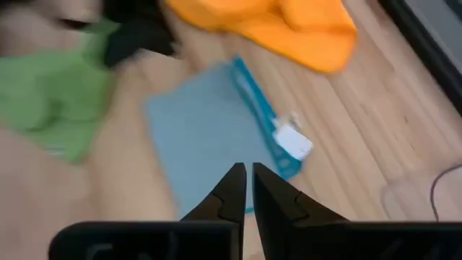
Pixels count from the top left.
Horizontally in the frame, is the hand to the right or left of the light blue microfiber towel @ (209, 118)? right
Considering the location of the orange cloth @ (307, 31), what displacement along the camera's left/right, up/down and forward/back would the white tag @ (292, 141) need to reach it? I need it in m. right: 0.034; up: 0.171; forward: 0.039
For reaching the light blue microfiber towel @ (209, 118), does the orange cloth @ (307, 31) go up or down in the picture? down
